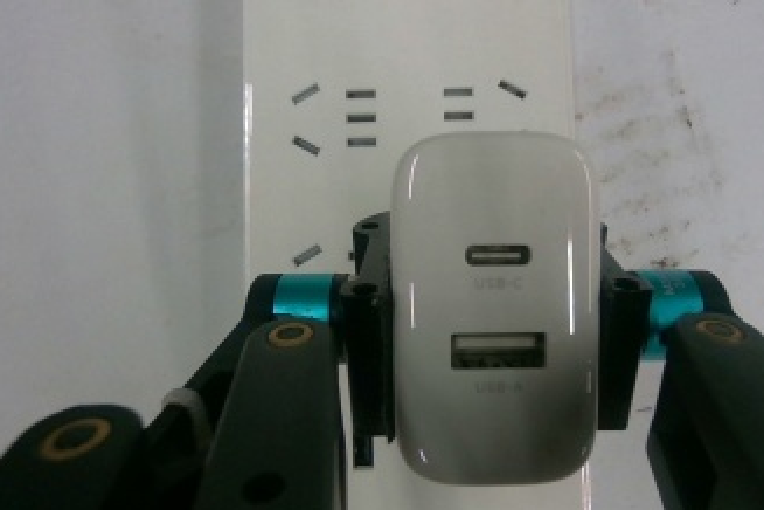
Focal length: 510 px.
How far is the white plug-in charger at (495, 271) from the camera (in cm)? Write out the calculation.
True span ≈ 6.1 cm
Edges: (495, 134), (495, 483)
Span in pixels = 483 - 134 = 349 px
Depth = focal length * true span / span in pixels = 510 * 6.1 / 349 = 8.9 cm
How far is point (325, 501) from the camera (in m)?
0.050
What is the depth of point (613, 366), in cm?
9.2
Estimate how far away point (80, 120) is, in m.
0.159
